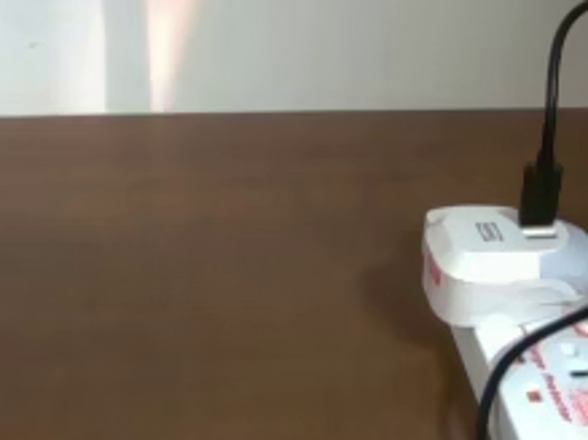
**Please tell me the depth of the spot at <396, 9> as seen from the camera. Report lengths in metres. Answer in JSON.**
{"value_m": 0.596}

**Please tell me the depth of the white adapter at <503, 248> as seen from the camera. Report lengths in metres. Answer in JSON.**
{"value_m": 0.365}

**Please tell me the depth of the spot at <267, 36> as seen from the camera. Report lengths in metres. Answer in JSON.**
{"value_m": 0.597}

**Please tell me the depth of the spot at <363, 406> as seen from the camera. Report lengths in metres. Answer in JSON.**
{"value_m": 0.362}

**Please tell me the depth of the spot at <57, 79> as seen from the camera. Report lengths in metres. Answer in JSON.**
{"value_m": 0.598}

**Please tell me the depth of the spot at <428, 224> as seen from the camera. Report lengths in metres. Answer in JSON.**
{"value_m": 0.392}

